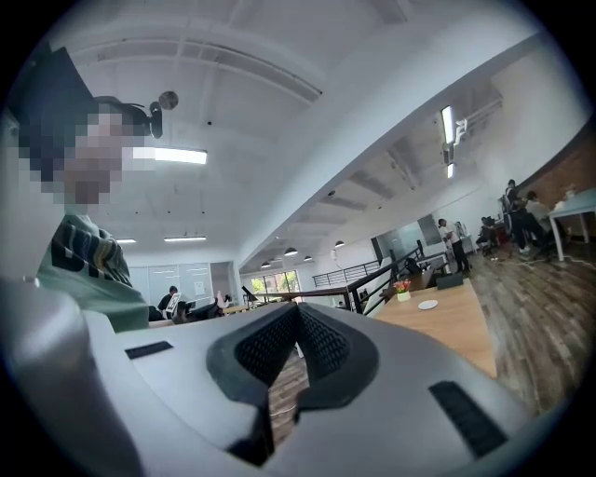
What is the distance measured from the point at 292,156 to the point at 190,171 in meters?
2.289

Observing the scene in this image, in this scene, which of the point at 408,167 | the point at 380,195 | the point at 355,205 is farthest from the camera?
the point at 355,205

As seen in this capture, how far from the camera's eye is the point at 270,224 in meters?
2.750

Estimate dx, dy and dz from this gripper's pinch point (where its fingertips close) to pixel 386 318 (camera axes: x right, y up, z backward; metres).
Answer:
(0.692, -0.588, -0.791)

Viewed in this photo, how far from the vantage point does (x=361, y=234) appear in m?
7.441

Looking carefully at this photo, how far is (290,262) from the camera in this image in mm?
8379

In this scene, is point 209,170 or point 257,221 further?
point 257,221

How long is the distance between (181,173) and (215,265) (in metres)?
3.800

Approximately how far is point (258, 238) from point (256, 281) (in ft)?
16.252

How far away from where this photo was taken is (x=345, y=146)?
1293mm

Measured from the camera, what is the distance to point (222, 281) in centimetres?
505.8

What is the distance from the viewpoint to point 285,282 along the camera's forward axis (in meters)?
8.026

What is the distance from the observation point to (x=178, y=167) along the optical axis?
2.200 meters

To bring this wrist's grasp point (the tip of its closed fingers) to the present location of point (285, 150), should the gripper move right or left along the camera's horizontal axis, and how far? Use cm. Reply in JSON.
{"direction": "left", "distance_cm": 23.3}

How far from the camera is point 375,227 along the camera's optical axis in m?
6.816

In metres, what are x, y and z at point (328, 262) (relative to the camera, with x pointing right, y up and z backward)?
(1.837, -1.656, -8.644)

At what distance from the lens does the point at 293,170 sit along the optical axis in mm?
2087

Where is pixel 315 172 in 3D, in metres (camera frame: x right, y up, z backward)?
(0.204, 0.800, -1.681)

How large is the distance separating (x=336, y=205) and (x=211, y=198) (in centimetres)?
462.7

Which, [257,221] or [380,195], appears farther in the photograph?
[380,195]

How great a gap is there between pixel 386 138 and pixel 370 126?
8.08 inches

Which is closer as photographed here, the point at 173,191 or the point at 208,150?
the point at 208,150

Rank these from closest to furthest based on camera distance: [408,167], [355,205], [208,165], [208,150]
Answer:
[208,150] < [208,165] < [408,167] < [355,205]

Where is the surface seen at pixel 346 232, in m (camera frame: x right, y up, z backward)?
(2.882, 0.215, -8.203)

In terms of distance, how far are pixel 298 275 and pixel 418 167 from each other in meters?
7.754

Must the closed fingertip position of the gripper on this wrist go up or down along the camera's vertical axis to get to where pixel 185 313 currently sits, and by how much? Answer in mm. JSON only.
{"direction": "down", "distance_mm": 161}

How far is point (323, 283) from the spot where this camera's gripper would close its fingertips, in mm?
9274
